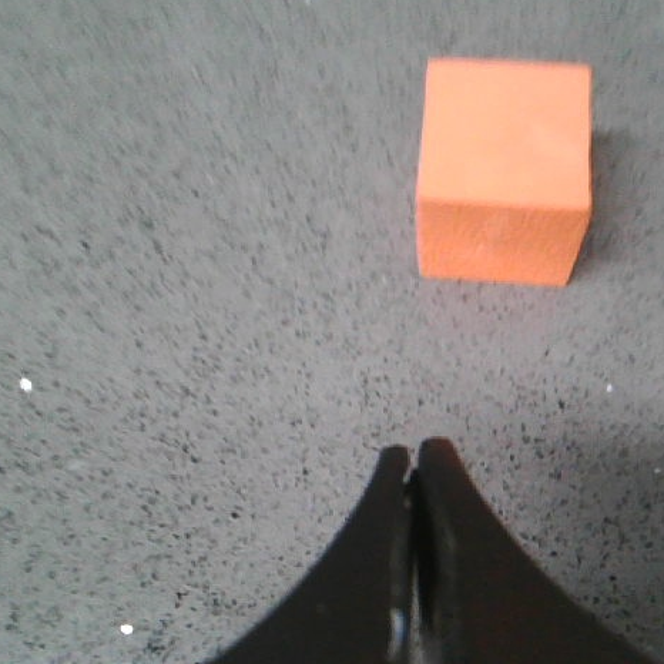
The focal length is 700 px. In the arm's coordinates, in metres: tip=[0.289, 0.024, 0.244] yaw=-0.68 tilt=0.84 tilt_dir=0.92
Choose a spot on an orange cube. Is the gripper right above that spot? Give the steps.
Orange cube: at (502, 187)
Spot straight below the gripper: (444, 587)
Gap right in the image ≈ 0.024 m
Gap up in the image ≈ 0.116 m
Image right, in the arm's axes = (cos(yaw), sin(yaw)) = (cos(-0.68), sin(-0.68)) = (0.778, -0.629)
Image up, in the arm's axes = (-sin(yaw), cos(yaw)) = (0.629, 0.778)
Move = gap right × image right + gap up × image up = 0.024 × (0.778, -0.629) + 0.116 × (0.629, 0.778) = (0.092, 0.075) m
Goal = tip + move = (0.289, 0.024) + (0.092, 0.075) = (0.381, 0.099) m
Length of the move = √(0.092² + 0.075²) = 0.119 m
Lined up (within 0.02 m)? 0.119 ≥ 0.02, so no
